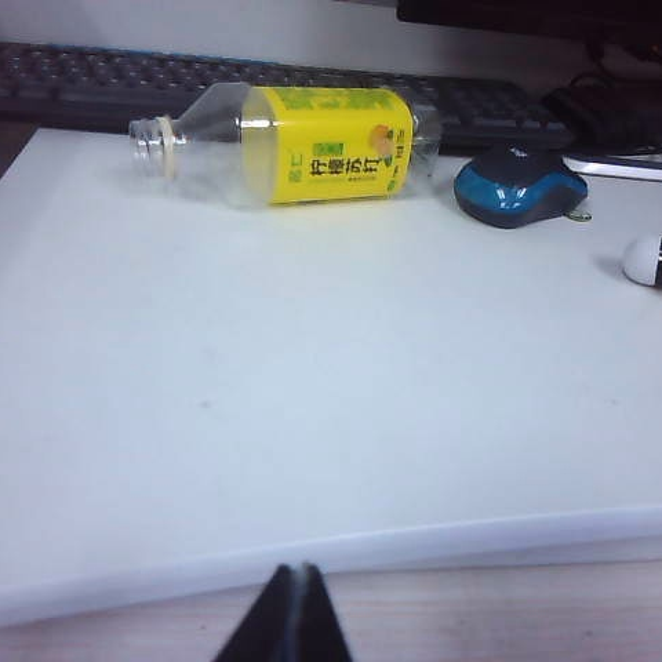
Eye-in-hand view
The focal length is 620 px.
Pushing it away from the image centre, which direction does the keyboard at x=84, y=88 go: left or right?
Left.
To centre the keyboard at x=84, y=88 by extending the frame, which side should I extend, left or right?
Left.
If you counted objects on each side of the photo's vertical midline, which side's count, right or left, would leave out the blue mouse?
Left.
Quick one, camera's view: which side of the blue mouse is closer to the gripper, right or left?
Left.
